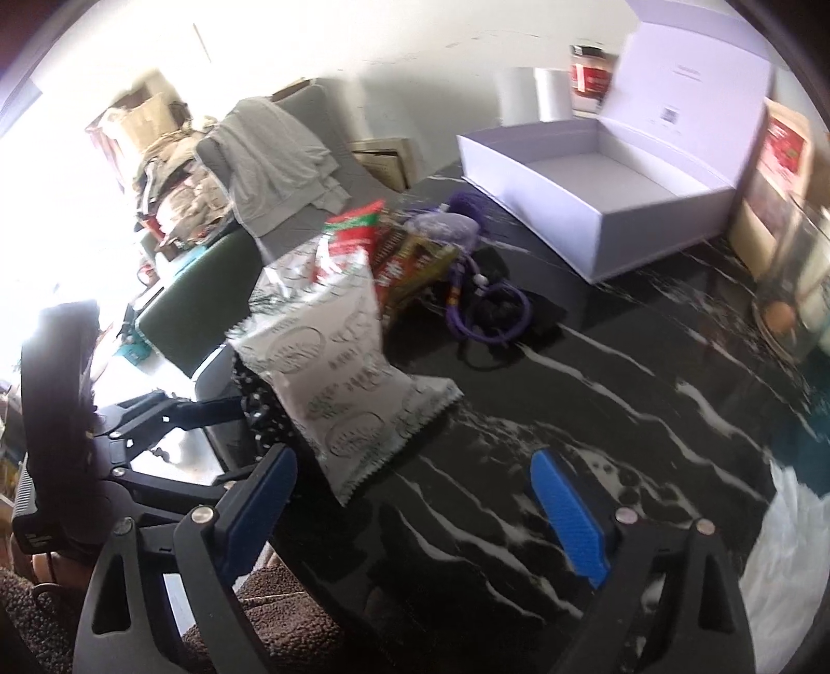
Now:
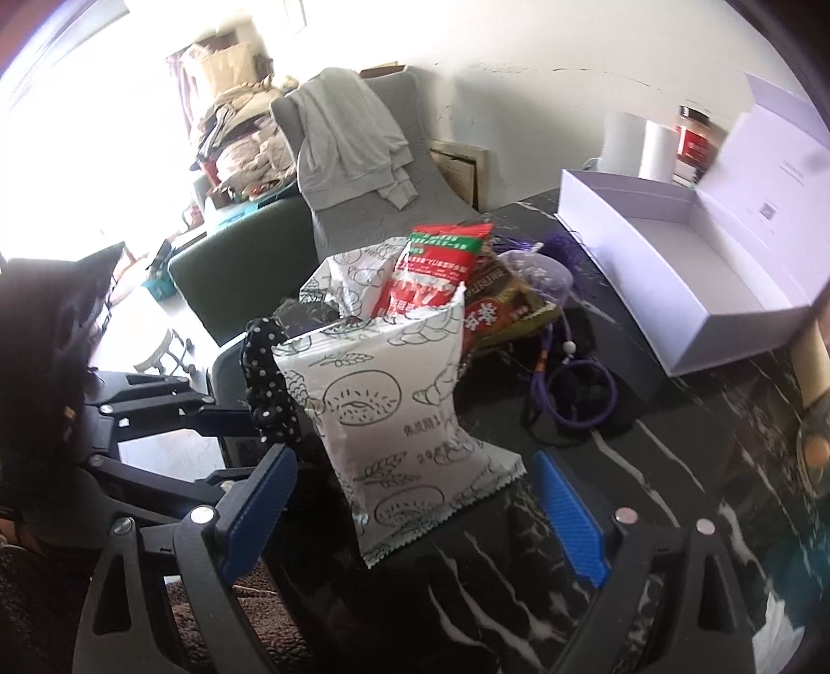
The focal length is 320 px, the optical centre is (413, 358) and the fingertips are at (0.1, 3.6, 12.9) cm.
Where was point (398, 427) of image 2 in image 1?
[325, 365]
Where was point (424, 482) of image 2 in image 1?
[360, 409]
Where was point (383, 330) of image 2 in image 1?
[306, 299]
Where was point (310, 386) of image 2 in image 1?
[257, 353]
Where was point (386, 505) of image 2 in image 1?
[334, 436]
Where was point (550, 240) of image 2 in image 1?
[455, 199]
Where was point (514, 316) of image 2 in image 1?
[418, 265]
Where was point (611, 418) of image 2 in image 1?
[531, 328]
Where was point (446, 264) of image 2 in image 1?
[354, 241]
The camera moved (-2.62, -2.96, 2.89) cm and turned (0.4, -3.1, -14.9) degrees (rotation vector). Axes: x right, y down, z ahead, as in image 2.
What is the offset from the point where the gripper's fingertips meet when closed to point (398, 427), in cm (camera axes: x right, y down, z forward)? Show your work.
Match in image 1: (325, 365)
Lens distortion: small
Corrected for the turn = (325, 365) rotated by (-0.4, 3.1, 14.9) degrees = (344, 347)
Parallax in y = 347 - 427 = -80 px
Pixels from centre = 347 - 358 = -11 px
Depth = (focal length * move down - pixels from centre * move ahead) / parallax = (320 * (-2.96) - (-11) * 2.89) / (-80) = (-947.2 - (-31.79)) / (-80) = -915.41 / (-80) = 11.4 cm
Right of the camera = (x - centre x) * depth / focal length = (398 - 413) * 11.4 / 320 = -0.5 cm
Down from the camera = (y - centre y) * depth / focal length = (427 - 358) * 11.4 / 320 = 2.5 cm
Offset = (right, down, depth) - fingertips = (-0.5, 2.5, 11.4) - (0.1, 3.6, 12.9) = (-0.6, -1.1, -1.5) cm
Between the fingers? maybe
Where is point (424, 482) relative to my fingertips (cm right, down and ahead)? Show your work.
Match in image 1: (360, 409)
Lens distortion: small
Corrected for the turn = (360, 409) rotated by (-0.4, 3.1, 14.9) degrees = (366, 398)
Parallax in y = 398 - 482 = -84 px
Pixels from centre = 398 - 358 = 40 px
Depth = (focal length * move down - pixels from centre * move ahead) / parallax = (320 * (-2.96) - 40 * 2.89) / (-84) = (-947.2 - 115.6) / (-84) = -1062.8 / (-84) = 12.7 cm
Right of the camera ~ 0.5 cm
Down from the camera ~ 5.2 cm
Offset = (right, down, depth) - fingertips = (0.5, 5.2, 12.7) - (0.1, 3.6, 12.9) = (0.4, 1.6, -0.2) cm
Between the fingers? maybe
